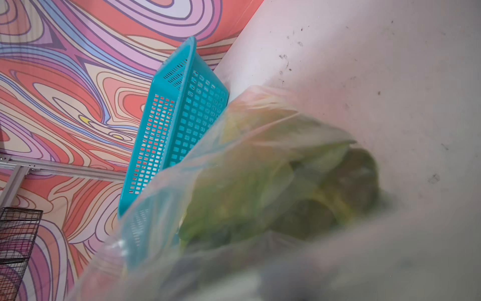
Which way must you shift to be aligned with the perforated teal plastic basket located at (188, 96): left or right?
left
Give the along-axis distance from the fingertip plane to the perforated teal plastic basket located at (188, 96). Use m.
0.210
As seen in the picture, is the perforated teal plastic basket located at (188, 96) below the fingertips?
no
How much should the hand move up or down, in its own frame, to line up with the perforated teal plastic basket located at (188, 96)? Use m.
0.040 up
